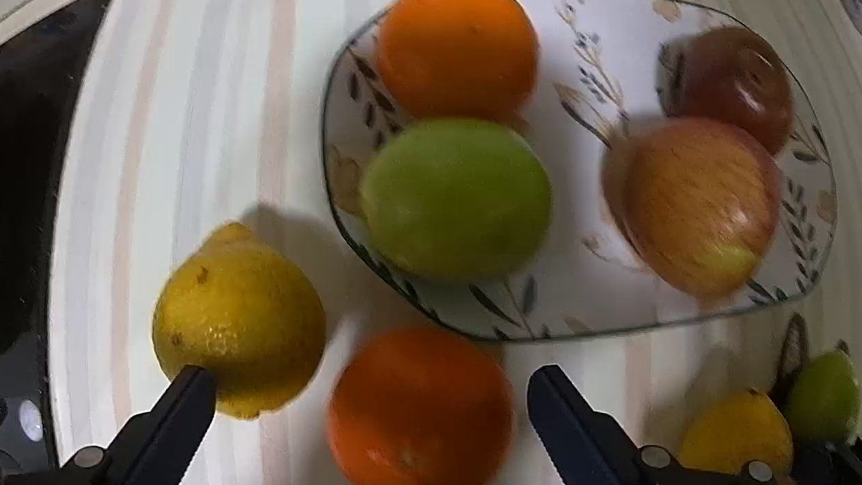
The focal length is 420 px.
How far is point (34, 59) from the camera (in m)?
0.23
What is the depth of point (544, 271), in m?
0.15
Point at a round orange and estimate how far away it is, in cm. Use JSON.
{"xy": [417, 426], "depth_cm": 11.2}
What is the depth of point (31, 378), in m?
0.18
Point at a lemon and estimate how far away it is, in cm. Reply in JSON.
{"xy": [238, 311], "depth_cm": 11.1}
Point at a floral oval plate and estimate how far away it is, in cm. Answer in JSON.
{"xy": [612, 45], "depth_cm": 16.5}
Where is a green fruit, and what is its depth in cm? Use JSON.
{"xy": [455, 194], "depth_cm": 11.3}
